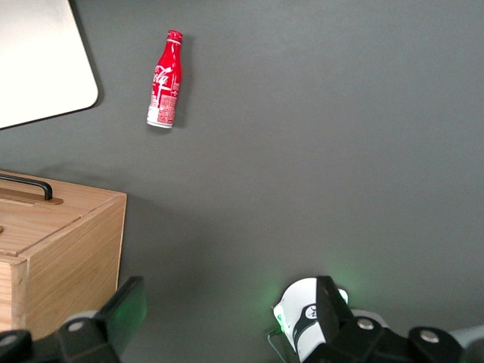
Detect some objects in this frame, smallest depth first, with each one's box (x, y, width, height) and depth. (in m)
1. wooden box: [0, 171, 126, 168], 0.408 m
2. red coca-cola bottle: [147, 29, 36, 99], 0.570 m
3. silver laptop: [0, 0, 98, 129], 0.598 m

